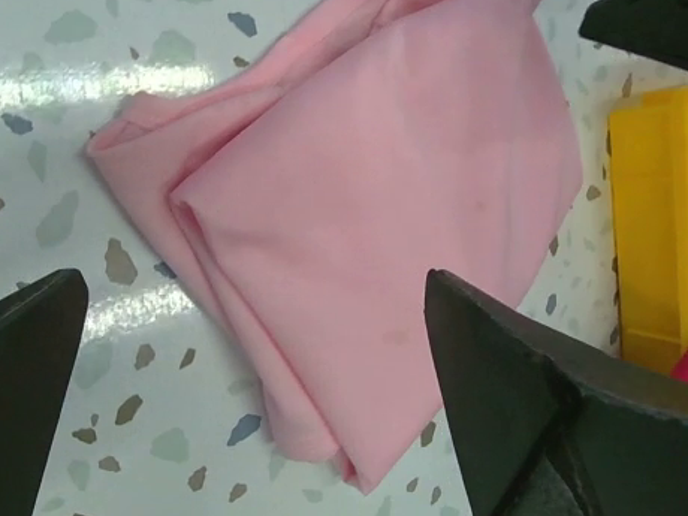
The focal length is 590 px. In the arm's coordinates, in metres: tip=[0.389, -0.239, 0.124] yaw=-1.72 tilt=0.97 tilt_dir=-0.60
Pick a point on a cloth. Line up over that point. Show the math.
Cloth: at (397, 144)
Spot straight below the gripper: (119, 243)
Gap right in the picture ~ 0.124 m
Gap up in the picture ~ 0.044 m
Picture right, in the arm's axes = (cos(yaw), sin(yaw)) = (cos(-1.72), sin(-1.72)) = (-0.149, -0.989)
Picture up, in the arm's axes = (-sin(yaw), cos(yaw)) = (0.989, -0.149)
Move = gap right * picture right + gap up * picture up = 0.124 * (-0.149, -0.989) + 0.044 * (0.989, -0.149) = (0.025, -0.129) m
Goal = tip + move = (0.389, -0.239) + (0.025, -0.129) = (0.414, -0.368) m
Length of the move = sqrt(0.025**2 + (-0.129)**2) = 0.131 m
Lined up to begin with (within 0.02 m)? 0.131 >= 0.02, so no
